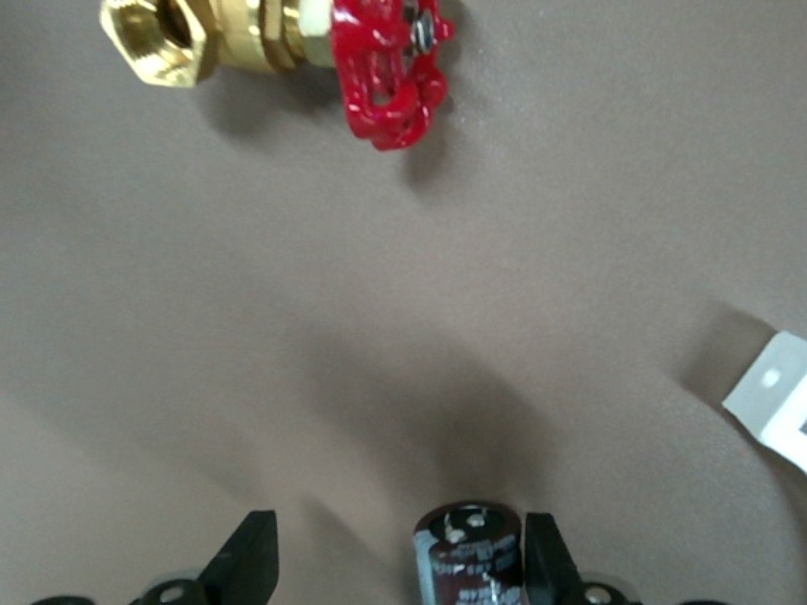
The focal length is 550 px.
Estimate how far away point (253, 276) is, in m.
0.17
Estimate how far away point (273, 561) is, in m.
0.15
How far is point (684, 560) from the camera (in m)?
0.16
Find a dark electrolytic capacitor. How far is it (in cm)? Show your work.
Location: (474, 588)
Opposite edges: (421, 596), (524, 585)
Span in pixels = √((524 − 421)² + (596 − 585)²) = 104 px
Real span ≈ 2.8 cm
Distance = focal length × real span ÷ span in pixels = 550 × 2.8 ÷ 104 = 14.8 cm
